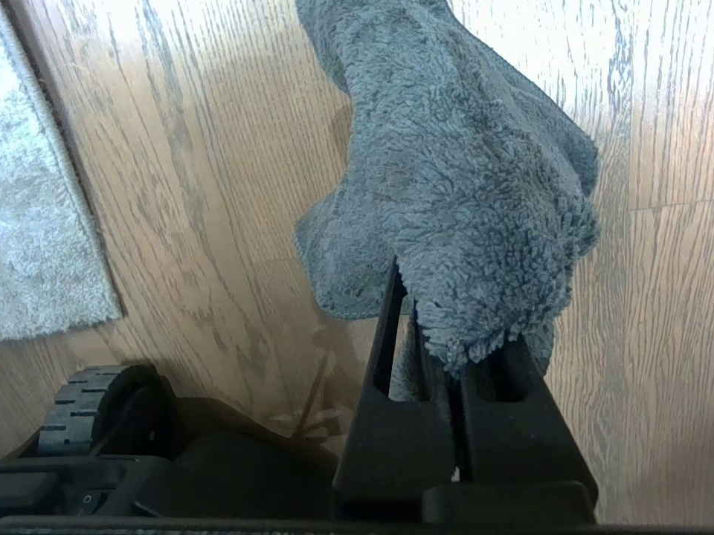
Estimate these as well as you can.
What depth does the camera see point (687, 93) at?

About 40.1 centimeters.

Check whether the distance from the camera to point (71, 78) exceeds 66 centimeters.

no

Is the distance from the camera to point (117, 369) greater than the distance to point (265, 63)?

yes

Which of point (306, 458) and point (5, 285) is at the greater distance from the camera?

Point (306, 458) lies farther out.

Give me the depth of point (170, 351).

54.8 centimeters from the camera.

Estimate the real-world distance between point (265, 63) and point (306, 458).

Straight line: 44.4 centimeters.

